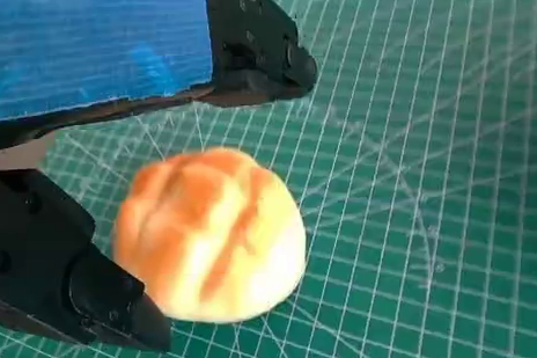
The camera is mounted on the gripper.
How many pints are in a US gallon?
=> 8 pints
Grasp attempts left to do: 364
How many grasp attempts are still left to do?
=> There are 364 grasp attempts left to do.
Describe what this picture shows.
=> A round, golden-brown bun sits on a green mat with white grid lines, with black gripper parts and a blue surface at the left and top.
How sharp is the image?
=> It is rather soft and blurry.
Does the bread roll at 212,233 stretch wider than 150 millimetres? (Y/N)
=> N
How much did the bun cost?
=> The photo can't tell.
